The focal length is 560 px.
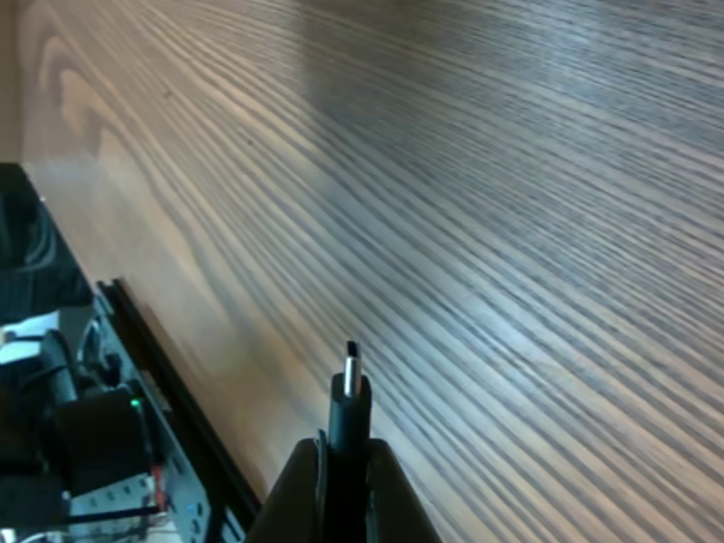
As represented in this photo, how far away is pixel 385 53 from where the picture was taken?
0.20m

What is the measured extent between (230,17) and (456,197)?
0.17 metres

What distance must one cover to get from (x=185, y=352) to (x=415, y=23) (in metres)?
0.28

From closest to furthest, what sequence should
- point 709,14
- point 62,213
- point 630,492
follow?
point 709,14 → point 630,492 → point 62,213

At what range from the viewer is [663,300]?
14.4 cm

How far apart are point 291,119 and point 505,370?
0.15 m

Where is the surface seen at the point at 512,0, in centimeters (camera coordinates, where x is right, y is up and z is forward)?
(4.4, 8.0, 16.3)

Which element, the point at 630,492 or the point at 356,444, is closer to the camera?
the point at 356,444

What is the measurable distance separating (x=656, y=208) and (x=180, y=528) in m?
0.33

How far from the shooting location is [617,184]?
0.15 m

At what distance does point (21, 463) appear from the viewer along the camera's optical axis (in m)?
0.31

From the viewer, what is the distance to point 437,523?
21.8cm

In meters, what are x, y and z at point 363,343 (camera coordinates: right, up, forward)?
(0.001, -0.030, 0.237)

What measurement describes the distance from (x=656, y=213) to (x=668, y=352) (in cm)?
3.6

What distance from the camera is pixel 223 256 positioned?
1.066 ft

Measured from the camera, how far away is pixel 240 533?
12.61 inches

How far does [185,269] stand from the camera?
36.9cm

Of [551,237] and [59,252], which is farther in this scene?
[59,252]

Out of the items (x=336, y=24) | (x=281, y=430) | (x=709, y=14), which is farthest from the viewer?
(x=281, y=430)

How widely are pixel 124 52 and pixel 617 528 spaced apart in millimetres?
419

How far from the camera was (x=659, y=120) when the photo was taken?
5.44 inches

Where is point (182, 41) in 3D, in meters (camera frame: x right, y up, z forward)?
(-0.108, 0.138, 0.327)

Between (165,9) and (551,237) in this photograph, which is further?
(165,9)
